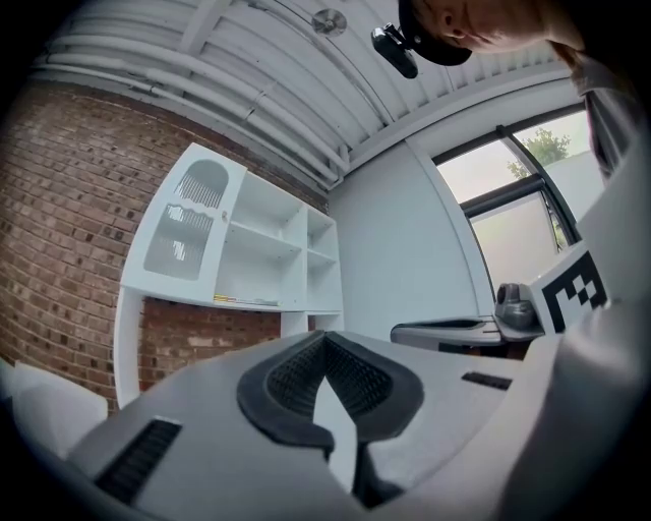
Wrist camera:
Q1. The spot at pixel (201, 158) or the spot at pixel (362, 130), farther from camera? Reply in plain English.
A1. The spot at pixel (362, 130), I'd say.

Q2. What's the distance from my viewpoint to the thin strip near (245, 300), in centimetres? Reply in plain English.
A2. Its depth is about 51.6 cm.

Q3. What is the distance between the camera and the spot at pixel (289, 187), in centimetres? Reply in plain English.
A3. Looks like 135.3 cm.

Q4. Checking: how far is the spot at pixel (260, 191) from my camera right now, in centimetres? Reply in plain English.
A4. Somewhere near 79.3 cm.

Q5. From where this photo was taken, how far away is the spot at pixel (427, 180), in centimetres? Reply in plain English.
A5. Maybe 101.2 cm.

